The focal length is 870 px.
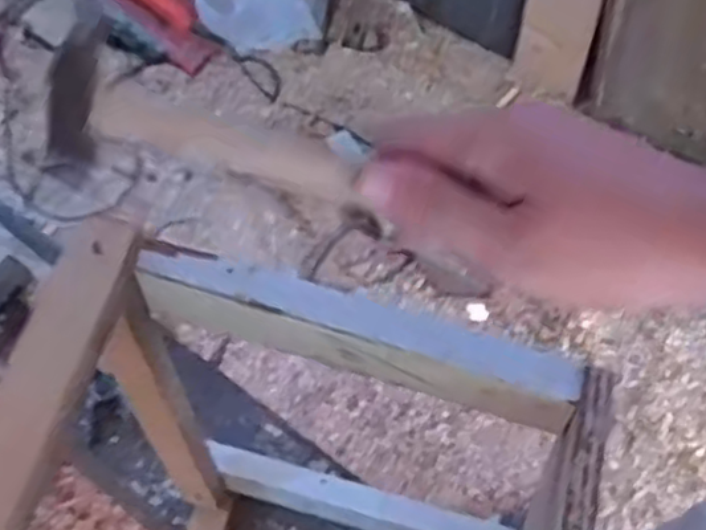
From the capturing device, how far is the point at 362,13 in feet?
5.591

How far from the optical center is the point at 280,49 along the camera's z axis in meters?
1.659

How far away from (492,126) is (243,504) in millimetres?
477

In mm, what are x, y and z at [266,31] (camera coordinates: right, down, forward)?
(-150, -417, 1647)

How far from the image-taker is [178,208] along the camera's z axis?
1510 millimetres

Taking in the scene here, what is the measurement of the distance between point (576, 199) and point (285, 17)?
138.1 cm

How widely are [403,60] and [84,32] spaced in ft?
1.935

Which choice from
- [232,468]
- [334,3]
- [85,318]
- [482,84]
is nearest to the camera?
[85,318]

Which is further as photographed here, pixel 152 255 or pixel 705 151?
pixel 705 151

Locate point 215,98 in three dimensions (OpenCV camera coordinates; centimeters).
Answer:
(-24.0, -29.3, 163.2)

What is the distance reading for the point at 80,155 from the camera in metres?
1.591

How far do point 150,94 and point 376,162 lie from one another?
1387 mm

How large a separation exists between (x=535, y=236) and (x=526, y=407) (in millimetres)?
132

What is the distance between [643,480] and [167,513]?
78.3cm

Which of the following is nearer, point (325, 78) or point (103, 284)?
point (103, 284)

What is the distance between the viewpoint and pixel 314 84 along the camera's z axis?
5.331ft

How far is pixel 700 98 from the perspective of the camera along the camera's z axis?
139.2 cm

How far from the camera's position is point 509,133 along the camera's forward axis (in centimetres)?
31.6

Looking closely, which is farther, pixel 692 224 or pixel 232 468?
pixel 232 468

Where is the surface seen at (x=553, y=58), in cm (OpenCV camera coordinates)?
(34.8, -35.6, 152.3)

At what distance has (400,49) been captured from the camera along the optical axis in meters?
1.644

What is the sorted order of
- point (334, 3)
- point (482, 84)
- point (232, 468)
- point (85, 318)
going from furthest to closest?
point (334, 3) > point (482, 84) > point (232, 468) > point (85, 318)

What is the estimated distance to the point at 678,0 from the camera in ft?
4.343
